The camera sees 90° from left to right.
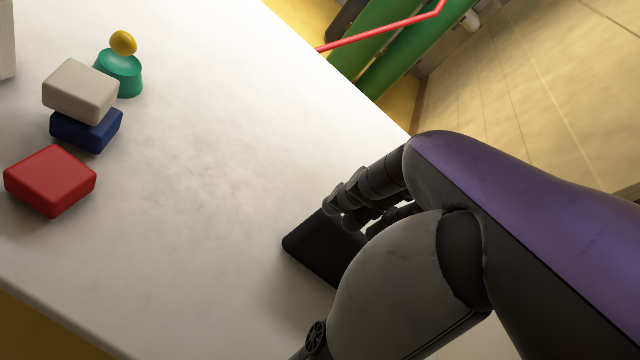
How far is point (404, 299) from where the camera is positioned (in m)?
0.123

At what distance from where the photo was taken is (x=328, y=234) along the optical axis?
2.290 ft

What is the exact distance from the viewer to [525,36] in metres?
2.590

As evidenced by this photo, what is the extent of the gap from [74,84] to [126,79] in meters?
0.162

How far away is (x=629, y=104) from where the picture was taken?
1.303 meters

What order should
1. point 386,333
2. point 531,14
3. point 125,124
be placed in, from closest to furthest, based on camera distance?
point 386,333, point 125,124, point 531,14

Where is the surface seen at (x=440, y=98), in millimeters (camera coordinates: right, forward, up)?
(1229, 3288, 831)

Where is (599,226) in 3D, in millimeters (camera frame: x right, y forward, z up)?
(74, 85, -12)

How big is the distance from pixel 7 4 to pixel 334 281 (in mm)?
808

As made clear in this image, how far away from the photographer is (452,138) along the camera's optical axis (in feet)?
0.563

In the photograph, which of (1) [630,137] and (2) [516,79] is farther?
(2) [516,79]

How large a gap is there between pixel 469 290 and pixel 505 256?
2.2 cm

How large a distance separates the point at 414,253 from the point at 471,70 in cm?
346.1

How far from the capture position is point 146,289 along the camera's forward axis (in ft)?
1.882

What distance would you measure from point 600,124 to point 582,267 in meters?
1.713

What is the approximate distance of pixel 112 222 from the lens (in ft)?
1.964

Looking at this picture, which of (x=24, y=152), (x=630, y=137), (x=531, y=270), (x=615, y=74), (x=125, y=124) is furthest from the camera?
(x=615, y=74)

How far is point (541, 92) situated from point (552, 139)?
49.8 cm

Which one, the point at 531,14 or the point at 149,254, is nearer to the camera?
the point at 149,254

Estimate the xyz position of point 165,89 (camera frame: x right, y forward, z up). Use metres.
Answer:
(-0.400, 0.834, 0.234)

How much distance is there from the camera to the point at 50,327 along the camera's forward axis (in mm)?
1023

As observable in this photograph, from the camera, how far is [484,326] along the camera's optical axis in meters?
1.264

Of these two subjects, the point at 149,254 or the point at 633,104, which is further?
the point at 633,104
